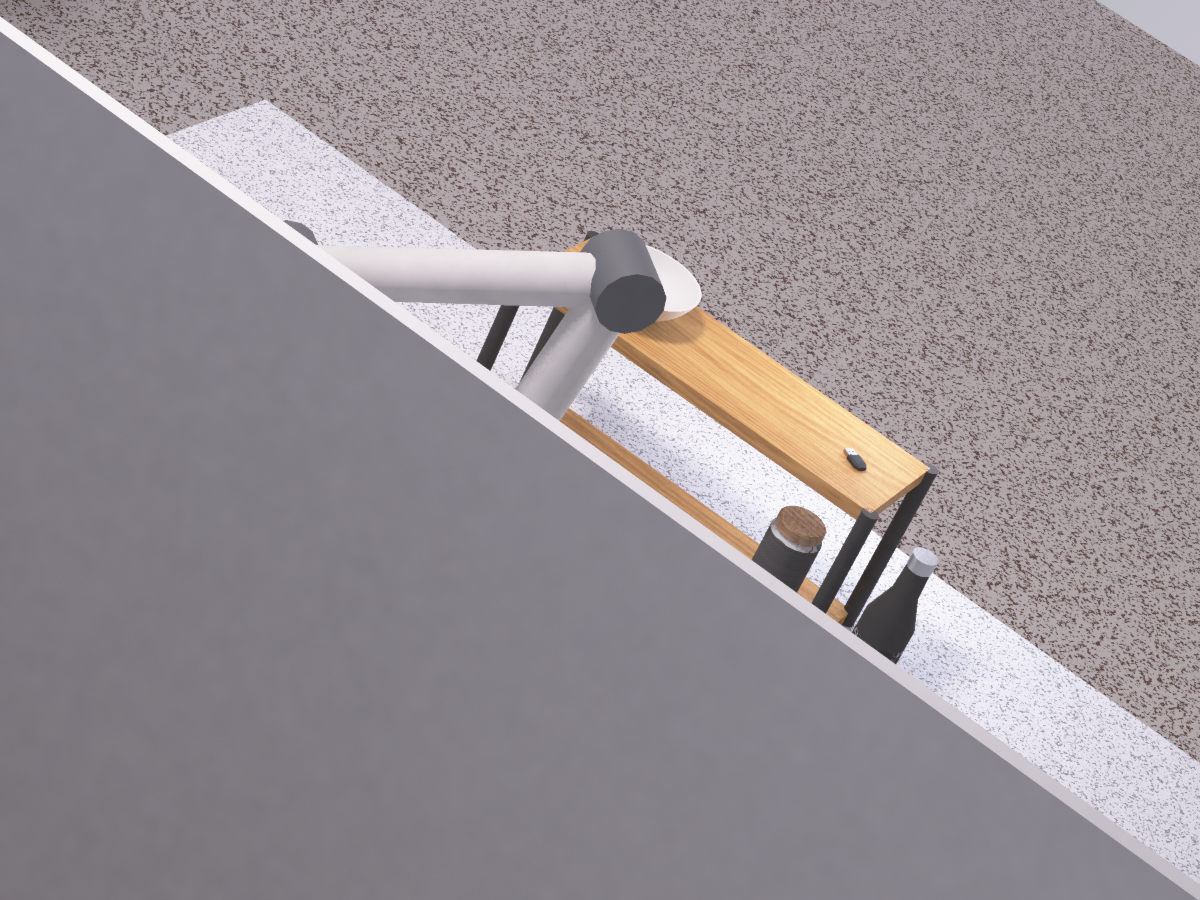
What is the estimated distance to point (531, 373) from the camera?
3443mm

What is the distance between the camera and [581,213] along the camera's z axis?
5882 mm

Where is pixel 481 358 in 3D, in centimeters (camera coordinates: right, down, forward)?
(-13.7, -10.6, 362.6)

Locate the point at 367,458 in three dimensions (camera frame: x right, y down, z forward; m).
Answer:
(-0.209, 0.008, 2.820)

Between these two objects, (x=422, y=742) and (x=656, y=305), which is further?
(x=656, y=305)

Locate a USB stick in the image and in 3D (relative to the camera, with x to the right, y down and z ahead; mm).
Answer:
(855, 459), at (285, 11, 3499)

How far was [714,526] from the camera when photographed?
370.5cm

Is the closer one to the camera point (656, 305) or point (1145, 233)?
point (656, 305)

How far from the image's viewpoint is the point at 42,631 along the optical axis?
3103mm

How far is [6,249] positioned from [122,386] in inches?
6.85

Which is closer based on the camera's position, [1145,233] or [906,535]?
[906,535]

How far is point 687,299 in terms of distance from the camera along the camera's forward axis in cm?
360.4

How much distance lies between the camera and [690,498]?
373.3cm

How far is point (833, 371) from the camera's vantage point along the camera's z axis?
227.11 inches

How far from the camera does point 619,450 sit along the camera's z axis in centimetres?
375.8

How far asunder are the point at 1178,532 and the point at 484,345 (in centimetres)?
248.7

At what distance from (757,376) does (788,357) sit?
7.144 ft

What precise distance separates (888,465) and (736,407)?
0.610ft
